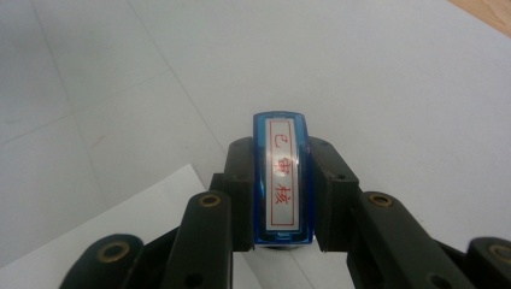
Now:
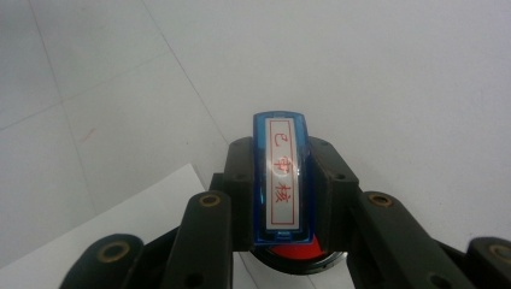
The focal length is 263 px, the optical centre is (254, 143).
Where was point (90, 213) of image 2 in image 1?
[102, 209]
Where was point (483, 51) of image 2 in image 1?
[430, 72]
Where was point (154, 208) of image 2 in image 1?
[159, 203]
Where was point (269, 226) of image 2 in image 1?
moved
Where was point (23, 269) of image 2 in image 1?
[41, 258]
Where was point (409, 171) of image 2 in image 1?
[372, 168]
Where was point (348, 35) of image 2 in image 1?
[323, 58]
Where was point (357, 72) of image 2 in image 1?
[330, 88]
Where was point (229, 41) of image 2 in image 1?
[222, 62]
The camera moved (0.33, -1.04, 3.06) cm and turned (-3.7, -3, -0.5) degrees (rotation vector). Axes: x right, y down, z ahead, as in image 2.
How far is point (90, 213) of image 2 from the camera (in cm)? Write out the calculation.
In image 1: (102, 209)
Lens distortion: small
Without the rotation = (102, 209) rotated by (3.7, 3, 0.5) degrees = (121, 188)
Shift in x = 121 - 90 = 31 px
Pixels from centre = 121 - 254 = -133 px
Depth = (focal length * move right - pixels from centre * move ahead) / shift = (263 * 0.33 - (-133) * 3.06) / 31 = (86.79 - (-406.98)) / 31 = 493.77 / 31 = 15.9 cm
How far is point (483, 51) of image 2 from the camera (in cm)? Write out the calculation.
In image 1: (430, 72)
Lens distortion: small
Without the rotation = (430, 72) rotated by (3.7, 3, 0.5) degrees = (455, 52)
Shift in x = 455 - 483 = -28 px
Pixels from centre = 455 - 254 = 201 px
Depth = (focal length * move right - pixels from centre * move ahead) / shift = (263 * 0.33 - 201 * 3.06) / (-28) = (86.79 - 615.06) / (-28) = -528.27 / (-28) = 18.9 cm
